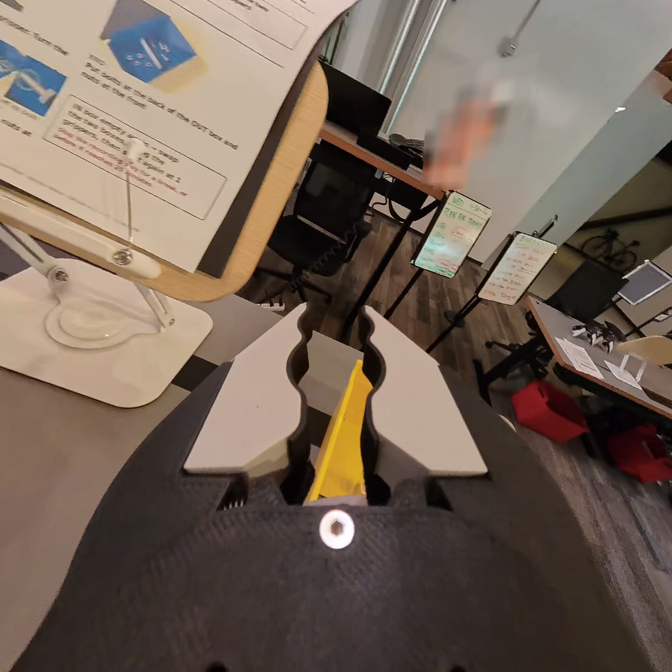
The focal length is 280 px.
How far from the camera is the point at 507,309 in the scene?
379.2 cm

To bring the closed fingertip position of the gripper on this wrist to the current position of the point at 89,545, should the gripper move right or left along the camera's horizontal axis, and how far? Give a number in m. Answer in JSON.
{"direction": "left", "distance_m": 0.045}

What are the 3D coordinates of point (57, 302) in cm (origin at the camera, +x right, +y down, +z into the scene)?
(-33.7, -4.0, 34.0)

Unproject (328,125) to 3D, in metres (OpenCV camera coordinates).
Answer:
(-0.035, -0.943, 1.263)

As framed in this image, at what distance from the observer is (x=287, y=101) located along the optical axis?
230 mm

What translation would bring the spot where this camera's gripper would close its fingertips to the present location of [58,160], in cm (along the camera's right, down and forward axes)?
(-20.6, -11.5, 5.6)

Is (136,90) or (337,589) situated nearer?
(337,589)

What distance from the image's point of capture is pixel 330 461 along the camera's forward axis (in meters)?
0.344

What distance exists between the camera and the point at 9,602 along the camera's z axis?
193 mm

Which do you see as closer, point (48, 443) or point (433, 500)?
point (433, 500)

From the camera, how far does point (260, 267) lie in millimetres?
2172

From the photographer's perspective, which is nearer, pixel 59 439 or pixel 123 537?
pixel 123 537

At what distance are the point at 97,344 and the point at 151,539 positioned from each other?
363 millimetres

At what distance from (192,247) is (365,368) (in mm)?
184

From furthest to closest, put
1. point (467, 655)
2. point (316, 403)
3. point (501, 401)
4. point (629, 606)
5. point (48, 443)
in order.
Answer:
point (501, 401) > point (629, 606) > point (316, 403) > point (48, 443) > point (467, 655)

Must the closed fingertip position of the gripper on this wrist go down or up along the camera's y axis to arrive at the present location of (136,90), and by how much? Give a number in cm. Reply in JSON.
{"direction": "up", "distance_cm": 17.4}

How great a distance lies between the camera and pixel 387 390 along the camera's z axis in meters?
0.084

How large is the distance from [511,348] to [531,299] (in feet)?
2.648

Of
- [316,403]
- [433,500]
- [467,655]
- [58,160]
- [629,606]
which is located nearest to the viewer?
[467,655]

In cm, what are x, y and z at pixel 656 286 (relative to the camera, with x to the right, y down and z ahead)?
(272.5, -42.5, 240.0)

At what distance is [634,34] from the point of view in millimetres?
2743

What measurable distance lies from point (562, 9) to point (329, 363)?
14.775ft

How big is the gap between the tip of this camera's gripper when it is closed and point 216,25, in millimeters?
260

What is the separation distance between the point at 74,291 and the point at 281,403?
0.423m

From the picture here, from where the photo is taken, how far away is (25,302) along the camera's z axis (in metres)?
0.327

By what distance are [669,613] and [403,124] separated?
4785 mm

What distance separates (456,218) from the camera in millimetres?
1181
